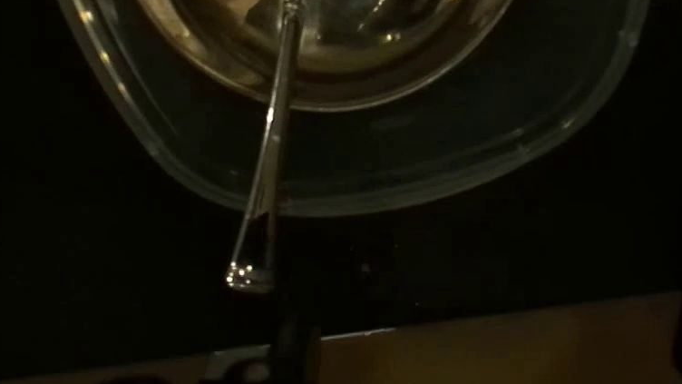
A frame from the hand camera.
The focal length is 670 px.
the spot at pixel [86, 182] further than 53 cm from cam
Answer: no
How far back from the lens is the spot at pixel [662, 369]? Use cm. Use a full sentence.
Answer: The spot at pixel [662, 369] lies at roughly 36.7 cm from the camera.
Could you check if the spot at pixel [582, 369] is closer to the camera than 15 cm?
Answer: no
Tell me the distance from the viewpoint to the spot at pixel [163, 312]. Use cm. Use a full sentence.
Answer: Along the camera's viewing axis, the spot at pixel [163, 312] is 36.2 cm out.
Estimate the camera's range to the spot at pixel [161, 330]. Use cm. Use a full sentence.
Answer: The distance from the camera to the spot at pixel [161, 330] is 37.0 cm.
